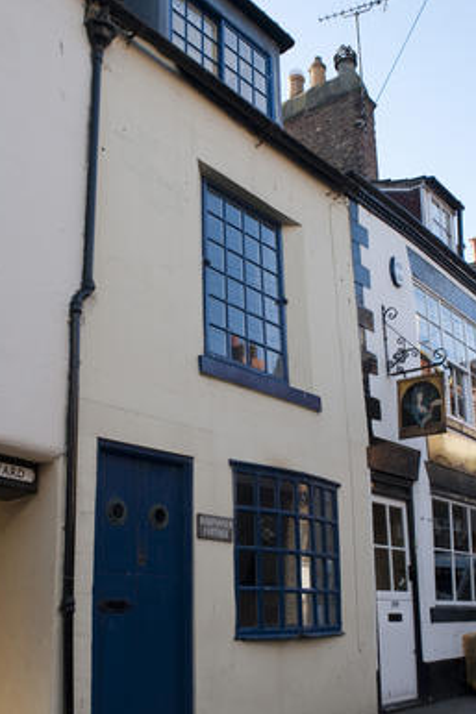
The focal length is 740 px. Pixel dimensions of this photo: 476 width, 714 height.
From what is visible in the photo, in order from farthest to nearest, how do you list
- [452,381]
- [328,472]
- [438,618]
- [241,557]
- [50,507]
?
1. [452,381]
2. [438,618]
3. [328,472]
4. [241,557]
5. [50,507]

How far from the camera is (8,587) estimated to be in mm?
5169

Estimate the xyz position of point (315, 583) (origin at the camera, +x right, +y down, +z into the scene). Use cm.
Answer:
(80, 235, 745)

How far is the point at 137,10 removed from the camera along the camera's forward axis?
8.46 metres

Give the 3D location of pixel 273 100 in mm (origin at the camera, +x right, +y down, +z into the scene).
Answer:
(424, -3126, 9692)

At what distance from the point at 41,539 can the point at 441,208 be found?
35.2 ft

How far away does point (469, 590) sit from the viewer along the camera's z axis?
35.1ft

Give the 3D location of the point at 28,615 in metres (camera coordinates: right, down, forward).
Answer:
(-1.47, 1.81, 4.96)

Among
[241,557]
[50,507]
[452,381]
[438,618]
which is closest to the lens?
[50,507]

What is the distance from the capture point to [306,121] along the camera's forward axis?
13.1 m

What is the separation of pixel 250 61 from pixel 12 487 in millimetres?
6589

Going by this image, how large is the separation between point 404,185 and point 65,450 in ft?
31.6

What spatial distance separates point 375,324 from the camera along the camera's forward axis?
32.6 feet

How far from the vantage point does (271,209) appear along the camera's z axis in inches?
338

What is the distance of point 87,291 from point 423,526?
20.1 feet

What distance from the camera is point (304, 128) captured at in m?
13.1

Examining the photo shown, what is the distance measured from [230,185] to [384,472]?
391 cm

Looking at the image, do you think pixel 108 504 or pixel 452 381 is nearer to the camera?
pixel 108 504

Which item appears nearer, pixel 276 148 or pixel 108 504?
pixel 108 504

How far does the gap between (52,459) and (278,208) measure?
179 inches

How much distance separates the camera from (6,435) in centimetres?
484

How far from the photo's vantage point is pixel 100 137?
21.3 ft

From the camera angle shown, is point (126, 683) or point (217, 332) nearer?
point (126, 683)
